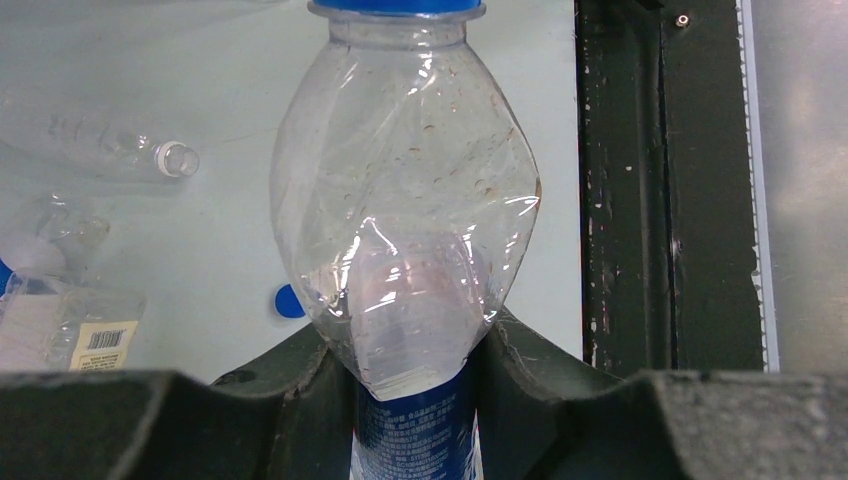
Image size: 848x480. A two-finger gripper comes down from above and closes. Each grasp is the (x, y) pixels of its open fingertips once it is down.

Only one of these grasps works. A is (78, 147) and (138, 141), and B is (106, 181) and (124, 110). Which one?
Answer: B

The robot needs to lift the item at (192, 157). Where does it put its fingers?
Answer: [[94, 176], [122, 111]]

